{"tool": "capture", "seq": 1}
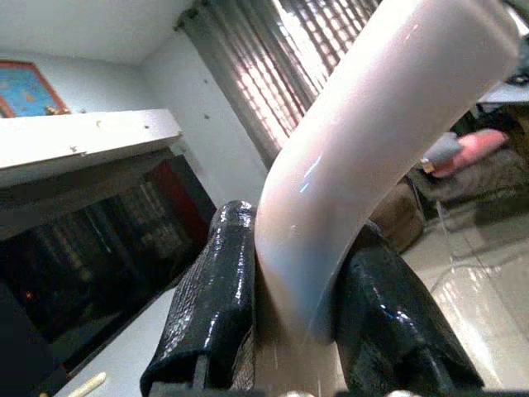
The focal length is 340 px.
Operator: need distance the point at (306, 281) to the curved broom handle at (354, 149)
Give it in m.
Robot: 0.027
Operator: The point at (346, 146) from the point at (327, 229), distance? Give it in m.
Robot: 0.016
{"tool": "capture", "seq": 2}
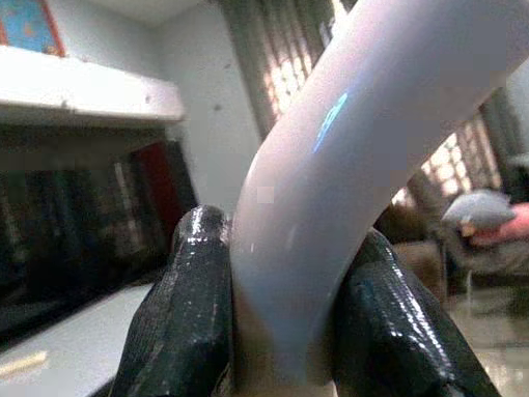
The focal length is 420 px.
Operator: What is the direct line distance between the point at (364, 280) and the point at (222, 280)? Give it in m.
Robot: 0.022
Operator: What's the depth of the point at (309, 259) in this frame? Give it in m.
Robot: 0.065
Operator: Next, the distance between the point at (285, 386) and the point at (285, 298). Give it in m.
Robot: 0.017
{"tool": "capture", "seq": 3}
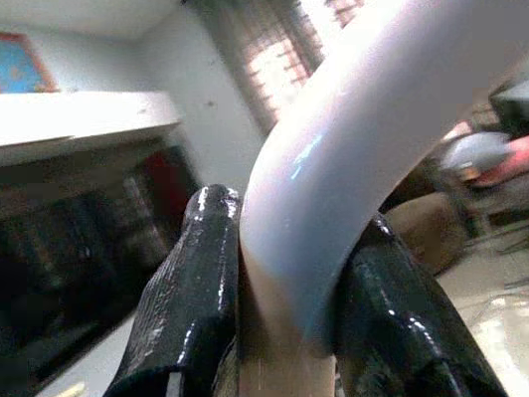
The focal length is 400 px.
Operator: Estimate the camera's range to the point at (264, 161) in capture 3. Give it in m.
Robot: 0.071
